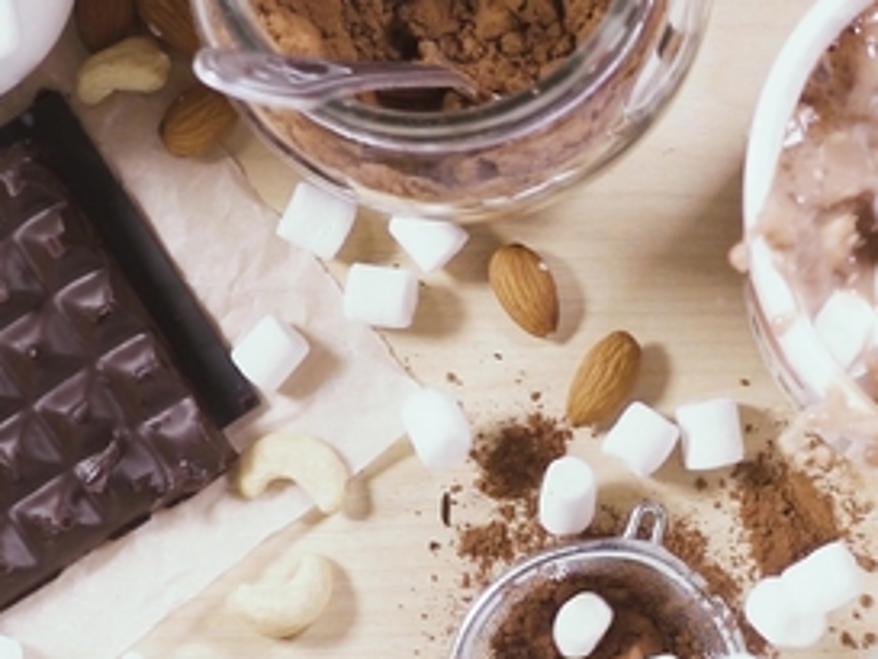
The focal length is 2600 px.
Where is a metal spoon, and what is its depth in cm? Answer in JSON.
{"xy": [316, 78], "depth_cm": 49.6}
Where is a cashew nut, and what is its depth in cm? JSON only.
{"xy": [294, 467], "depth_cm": 57.8}
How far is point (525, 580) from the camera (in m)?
0.574
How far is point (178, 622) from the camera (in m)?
0.589
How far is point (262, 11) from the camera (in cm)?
51.2
